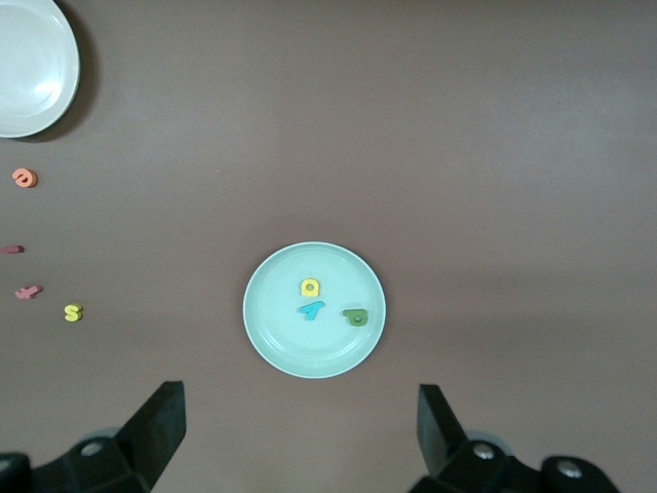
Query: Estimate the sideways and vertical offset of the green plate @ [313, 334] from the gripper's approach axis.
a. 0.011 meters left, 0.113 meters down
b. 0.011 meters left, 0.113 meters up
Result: a
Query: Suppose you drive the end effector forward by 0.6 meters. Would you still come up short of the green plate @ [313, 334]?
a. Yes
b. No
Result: b
